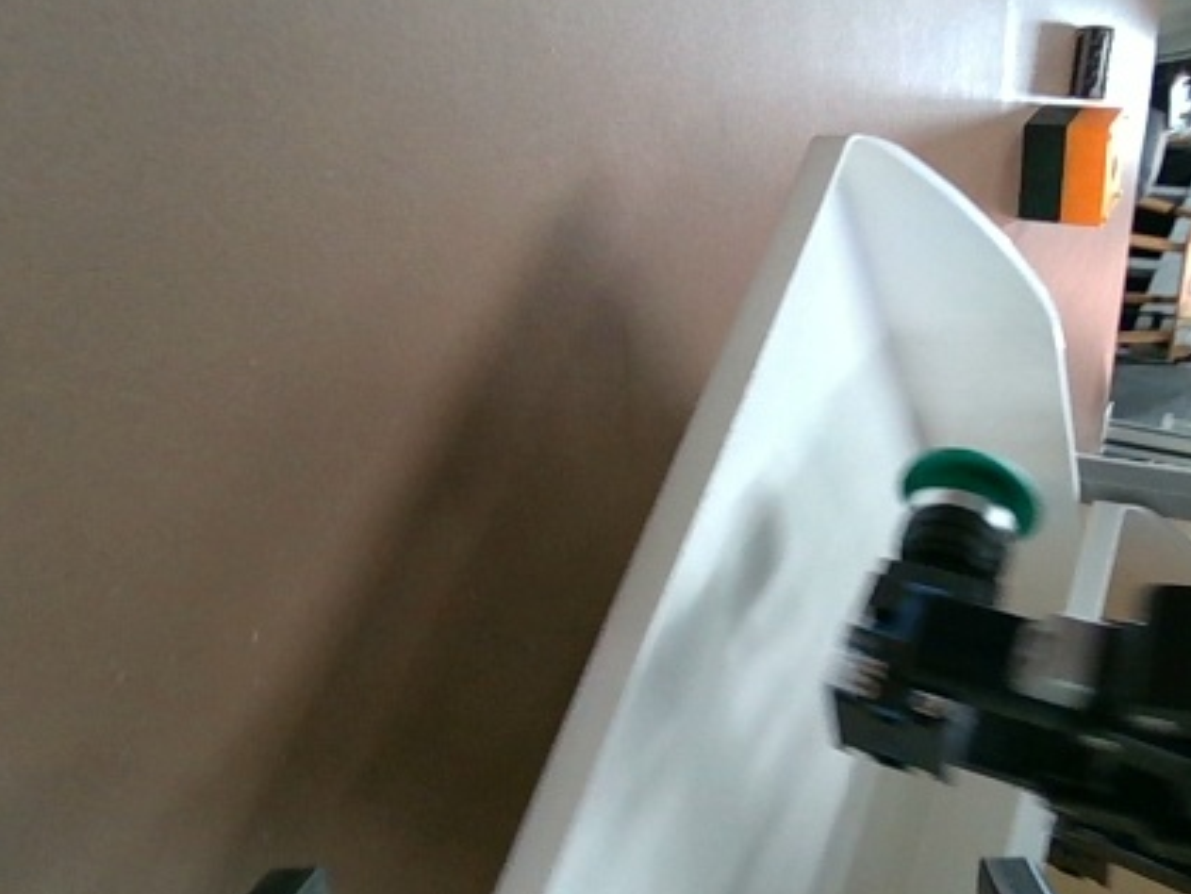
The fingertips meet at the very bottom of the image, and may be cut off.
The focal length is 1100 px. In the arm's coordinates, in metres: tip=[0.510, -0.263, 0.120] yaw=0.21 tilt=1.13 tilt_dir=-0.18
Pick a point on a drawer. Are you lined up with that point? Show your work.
Drawer: pixel (804, 632)
Going straight down, the gripper lands at: (113, 674)
Offset right in the picture ≈ 0.186 m
Offset up in the picture ≈ -0.081 m (measured in the arm's xy plane; from this camera angle, the point appears above the landing spot)
Picture right, in the arm's axes = (cos(yaw), sin(yaw)) = (cos(0.21), sin(0.21)) = (0.978, 0.208)
Picture up, in the arm's axes = (-sin(yaw), cos(yaw)) = (-0.208, 0.978)
Move = offset right * picture right + offset up * picture up = 0.186 * (0.978, 0.208) + (-0.081) * (-0.208, 0.978) = (0.199, -0.041) m
New position = tip + move = (0.510, -0.263) + (0.199, -0.041) = (0.709, -0.304) m
Distance to move = sqrt(0.199^2 + (-0.041)^2) = 0.203 m
Lined up (within 0.02 m)? 0.203 >= 0.02, so no
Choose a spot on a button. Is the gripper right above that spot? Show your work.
Button: pixel (949, 468)
Going straight down, the gripper lands at: (113, 674)
Offset right in the picture ≈ 0.205 m
Offset up in the picture ≈ -0.020 m (measured in the arm's xy plane; from this camera angle, the point appears above the landing spot)
Picture right, in the arm's axes = (cos(yaw), sin(yaw)) = (cos(0.21), sin(0.21)) = (0.978, 0.208)
Picture up, in the arm's axes = (-sin(yaw), cos(yaw)) = (-0.208, 0.978)
Move = offset right * picture right + offset up * picture up = 0.205 * (0.978, 0.208) + (-0.020) * (-0.208, 0.978) = (0.205, 0.023) m
New position = tip + move = (0.510, -0.263) + (0.205, 0.023) = (0.715, -0.240) m
Distance to move = sqrt(0.205^2 + 0.023^2) = 0.206 m
Lined up (within 0.02 m)? 0.206 >= 0.02, so no
